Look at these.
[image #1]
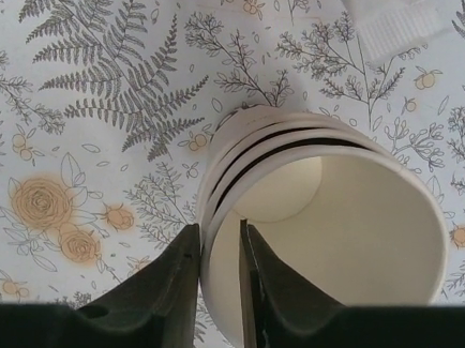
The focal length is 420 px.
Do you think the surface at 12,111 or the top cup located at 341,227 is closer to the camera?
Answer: The top cup located at 341,227
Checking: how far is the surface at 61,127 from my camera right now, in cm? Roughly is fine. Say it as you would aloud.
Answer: Twenty-eight centimetres
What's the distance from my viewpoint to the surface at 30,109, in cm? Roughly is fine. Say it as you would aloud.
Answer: Twenty-eight centimetres
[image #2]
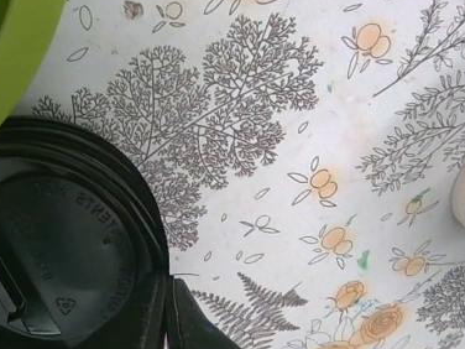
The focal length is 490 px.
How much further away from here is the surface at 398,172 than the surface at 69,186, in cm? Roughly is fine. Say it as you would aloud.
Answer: Eight centimetres
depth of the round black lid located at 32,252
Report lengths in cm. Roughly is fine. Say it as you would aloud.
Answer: Sixteen centimetres
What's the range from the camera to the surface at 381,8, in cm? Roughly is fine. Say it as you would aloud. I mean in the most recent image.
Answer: Twenty centimetres
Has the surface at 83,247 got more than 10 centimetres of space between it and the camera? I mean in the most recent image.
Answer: Yep
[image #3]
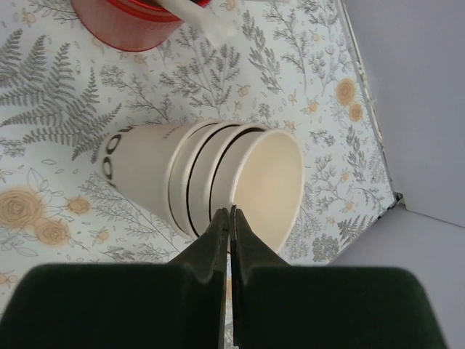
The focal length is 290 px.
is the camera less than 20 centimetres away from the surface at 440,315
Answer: Nope
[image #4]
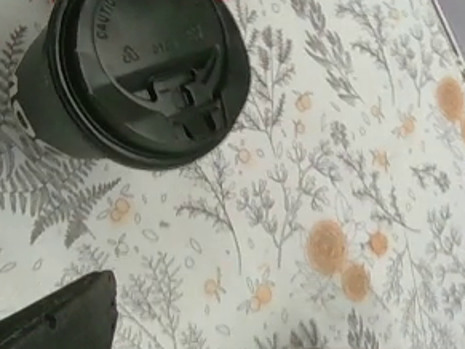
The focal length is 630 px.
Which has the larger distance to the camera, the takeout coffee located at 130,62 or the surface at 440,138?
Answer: The surface at 440,138
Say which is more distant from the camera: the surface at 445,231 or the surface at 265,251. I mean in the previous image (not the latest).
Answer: The surface at 445,231
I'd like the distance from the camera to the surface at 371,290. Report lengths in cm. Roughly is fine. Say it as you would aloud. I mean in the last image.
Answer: Forty-eight centimetres
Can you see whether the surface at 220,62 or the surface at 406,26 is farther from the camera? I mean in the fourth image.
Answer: The surface at 406,26
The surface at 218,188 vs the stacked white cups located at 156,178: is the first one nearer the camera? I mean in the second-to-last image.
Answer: Yep
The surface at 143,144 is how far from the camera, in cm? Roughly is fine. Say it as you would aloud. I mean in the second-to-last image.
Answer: Twenty-one centimetres
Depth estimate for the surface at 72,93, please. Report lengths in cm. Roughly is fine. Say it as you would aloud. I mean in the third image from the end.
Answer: Seventeen centimetres
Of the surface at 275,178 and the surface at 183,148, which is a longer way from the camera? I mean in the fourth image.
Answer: The surface at 275,178
